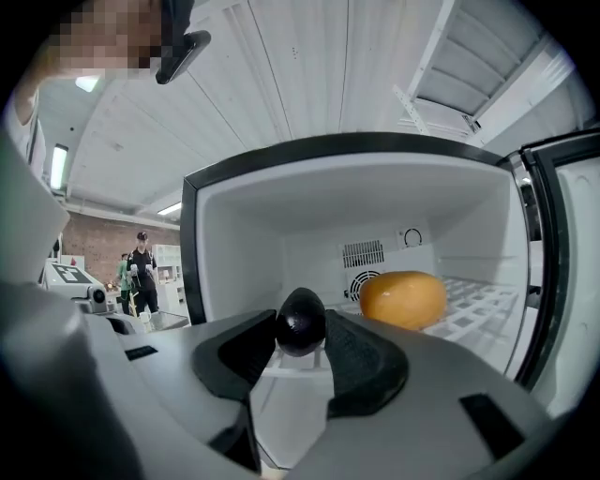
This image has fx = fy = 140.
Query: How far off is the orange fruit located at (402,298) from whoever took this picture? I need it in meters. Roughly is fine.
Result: About 0.10 meters.
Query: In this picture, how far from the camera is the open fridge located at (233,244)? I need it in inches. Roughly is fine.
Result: About 5 inches.
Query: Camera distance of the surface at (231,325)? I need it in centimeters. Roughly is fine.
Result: About 7 centimeters.
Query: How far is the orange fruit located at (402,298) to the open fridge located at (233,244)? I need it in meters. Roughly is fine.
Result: About 0.16 meters.
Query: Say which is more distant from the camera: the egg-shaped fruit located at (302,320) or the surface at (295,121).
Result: The surface at (295,121).
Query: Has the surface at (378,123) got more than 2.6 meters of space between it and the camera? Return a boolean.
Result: False
